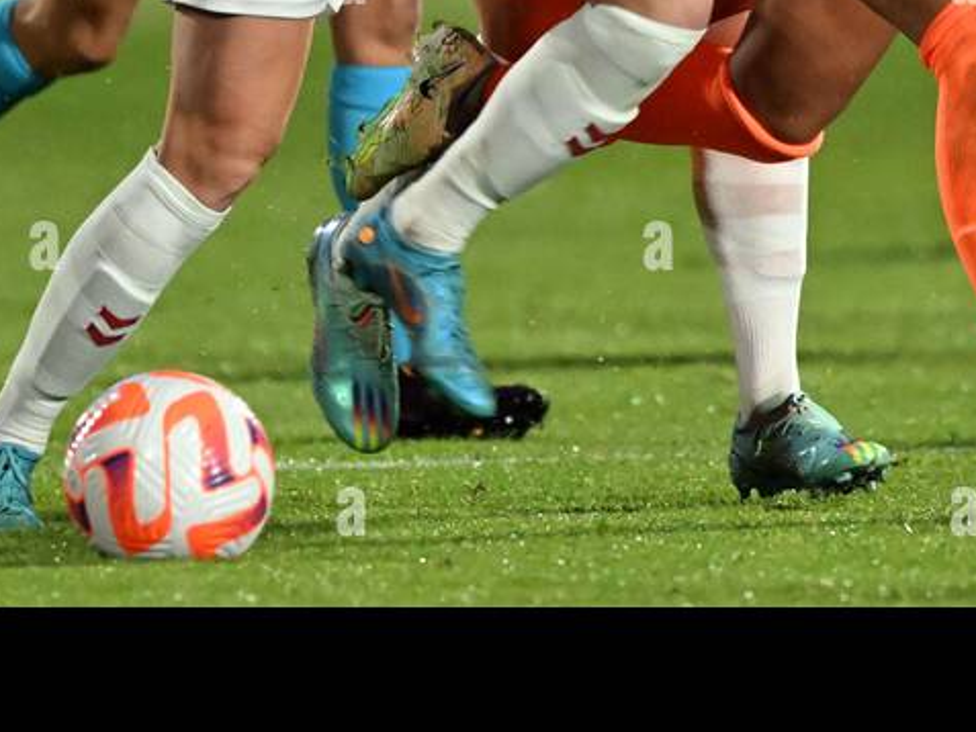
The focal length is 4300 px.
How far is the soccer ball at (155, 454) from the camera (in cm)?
510.9
